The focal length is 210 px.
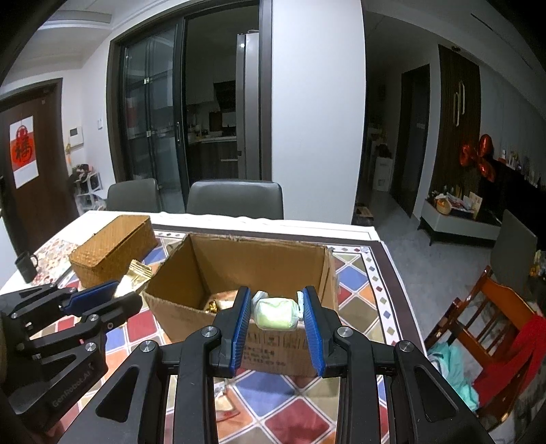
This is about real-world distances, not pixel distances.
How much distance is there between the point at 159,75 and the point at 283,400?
2.019m

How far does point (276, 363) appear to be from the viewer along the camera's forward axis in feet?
0.788

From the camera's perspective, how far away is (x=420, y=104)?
1871 mm

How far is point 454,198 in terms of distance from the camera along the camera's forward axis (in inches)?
63.39

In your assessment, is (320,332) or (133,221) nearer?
(320,332)

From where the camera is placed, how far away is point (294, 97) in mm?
1093

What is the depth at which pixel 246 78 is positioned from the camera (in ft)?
3.980

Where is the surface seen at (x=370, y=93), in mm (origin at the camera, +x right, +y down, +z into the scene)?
(1728, -2595, 2939)

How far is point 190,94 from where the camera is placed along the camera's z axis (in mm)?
2868

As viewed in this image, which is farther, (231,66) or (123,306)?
(231,66)

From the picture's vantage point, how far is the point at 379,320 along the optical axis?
1.140ft

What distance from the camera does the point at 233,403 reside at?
0.224 m

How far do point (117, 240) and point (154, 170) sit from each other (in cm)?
148.5

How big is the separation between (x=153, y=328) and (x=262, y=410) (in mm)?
248

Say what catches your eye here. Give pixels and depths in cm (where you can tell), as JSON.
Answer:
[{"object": "dark mug", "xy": [26, 266]}, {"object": "gold packet", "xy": [134, 274], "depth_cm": 14.2}, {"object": "wooden chair", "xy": [491, 324]}, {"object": "pale green wrapped candy", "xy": [276, 314], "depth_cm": 11.0}]

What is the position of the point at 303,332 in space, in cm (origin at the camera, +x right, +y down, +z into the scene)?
(2.6, 9.4, 18.8)

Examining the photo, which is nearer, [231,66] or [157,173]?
[157,173]

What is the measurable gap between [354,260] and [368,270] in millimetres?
48
